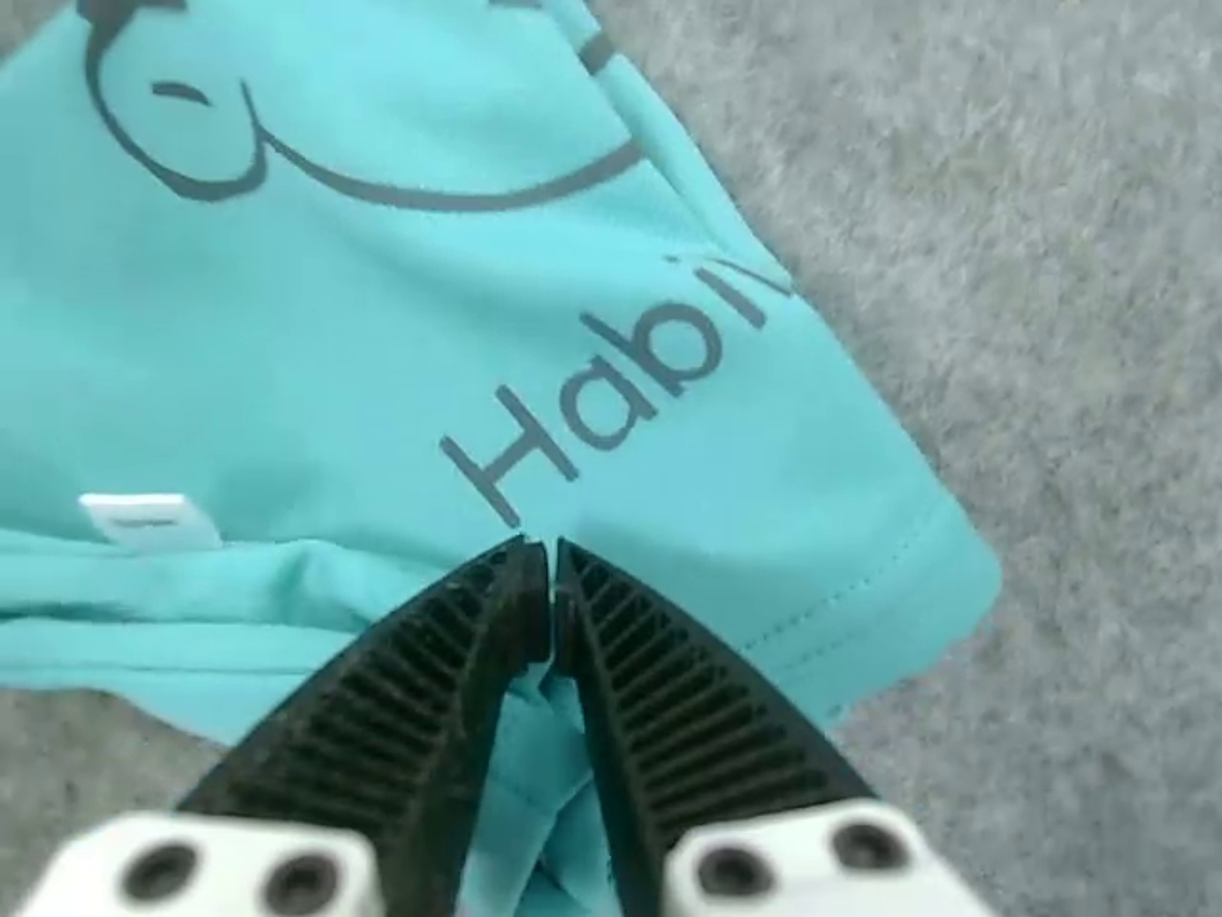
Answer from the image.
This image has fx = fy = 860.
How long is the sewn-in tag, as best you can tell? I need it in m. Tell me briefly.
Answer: Probably 0.02 m.
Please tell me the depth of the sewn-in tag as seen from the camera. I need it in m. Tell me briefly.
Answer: The depth is 0.15 m.
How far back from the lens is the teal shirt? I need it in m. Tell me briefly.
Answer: Roughly 0.15 m from the viewpoint.
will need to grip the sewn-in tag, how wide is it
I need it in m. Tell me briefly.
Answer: About 0.01 m.
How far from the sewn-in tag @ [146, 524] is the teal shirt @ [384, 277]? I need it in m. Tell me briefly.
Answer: Best guess: 0.06 m.
